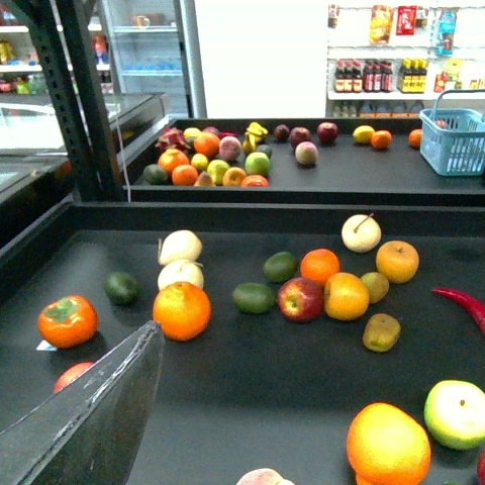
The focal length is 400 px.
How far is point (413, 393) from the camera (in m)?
0.608
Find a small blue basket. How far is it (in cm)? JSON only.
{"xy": [460, 140], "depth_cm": 140.6}
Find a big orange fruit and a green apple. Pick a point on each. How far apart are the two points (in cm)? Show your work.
Big orange fruit: at (182, 309), depth ≈ 66.3 cm
Green apple: at (458, 412), depth ≈ 51.2 cm
Offset across the image ≈ 40.9 cm
Depth offset = 66.3 - 51.2 = 15.1 cm
Straight-line distance = √(offset across the image² + depth offset²) = √(40.9² + 15.1²) = 43.6 cm
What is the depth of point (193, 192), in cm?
113.2
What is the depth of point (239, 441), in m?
0.542
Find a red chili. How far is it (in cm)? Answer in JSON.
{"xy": [468, 306], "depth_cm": 76.9}
